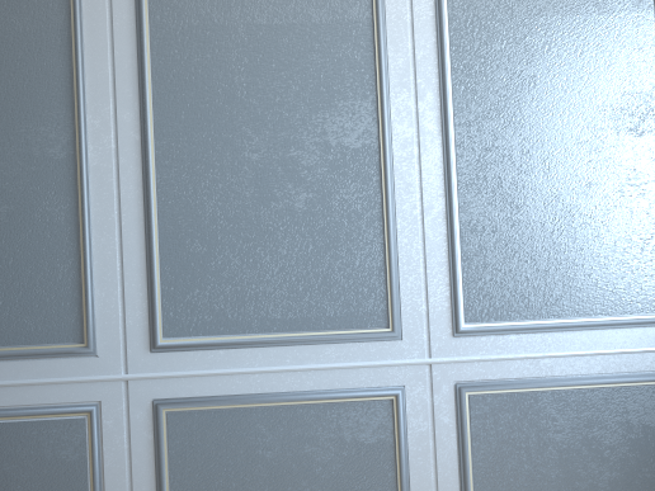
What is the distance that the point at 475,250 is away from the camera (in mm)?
3915

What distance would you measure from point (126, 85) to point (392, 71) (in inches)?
35.9

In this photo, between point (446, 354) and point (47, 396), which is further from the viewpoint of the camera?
point (446, 354)

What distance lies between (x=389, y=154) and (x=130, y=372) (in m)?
1.14

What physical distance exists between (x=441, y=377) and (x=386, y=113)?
92 cm

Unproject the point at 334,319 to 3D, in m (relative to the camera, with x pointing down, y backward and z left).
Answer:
(0.25, -3.82, -0.02)

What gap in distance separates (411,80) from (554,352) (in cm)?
105

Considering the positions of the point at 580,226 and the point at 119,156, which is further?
the point at 580,226

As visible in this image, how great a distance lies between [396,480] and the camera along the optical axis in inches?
152

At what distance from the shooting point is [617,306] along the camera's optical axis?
3998mm

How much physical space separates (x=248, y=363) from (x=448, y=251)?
0.78 m

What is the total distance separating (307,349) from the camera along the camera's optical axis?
150 inches

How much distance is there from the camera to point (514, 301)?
393 centimetres

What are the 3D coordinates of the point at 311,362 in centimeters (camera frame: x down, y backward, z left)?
(39, -380, 6)

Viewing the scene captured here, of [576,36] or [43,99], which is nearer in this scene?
[43,99]

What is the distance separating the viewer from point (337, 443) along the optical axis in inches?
150

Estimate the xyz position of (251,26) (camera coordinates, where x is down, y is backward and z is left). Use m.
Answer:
(-0.74, -3.80, 0.26)

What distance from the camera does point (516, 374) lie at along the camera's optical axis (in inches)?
155

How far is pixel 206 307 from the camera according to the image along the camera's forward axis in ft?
12.3

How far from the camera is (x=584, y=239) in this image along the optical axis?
13.1ft

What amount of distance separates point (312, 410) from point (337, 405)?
8 centimetres
